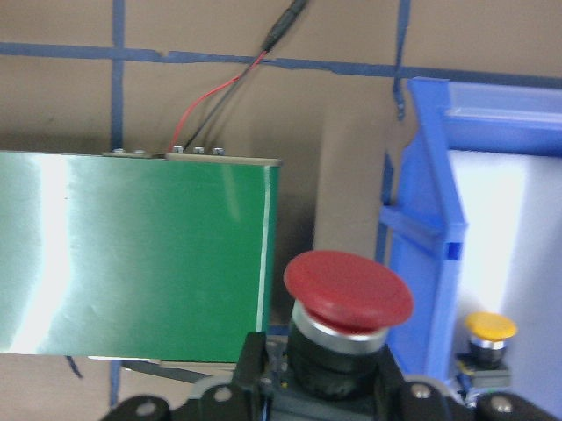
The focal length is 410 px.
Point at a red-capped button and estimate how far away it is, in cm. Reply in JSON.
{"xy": [348, 291], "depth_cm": 12.5}
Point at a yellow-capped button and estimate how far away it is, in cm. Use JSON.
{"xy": [490, 326], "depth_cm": 32.8}
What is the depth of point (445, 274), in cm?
23.3
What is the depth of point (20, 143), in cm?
34.9
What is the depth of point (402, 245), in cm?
33.0
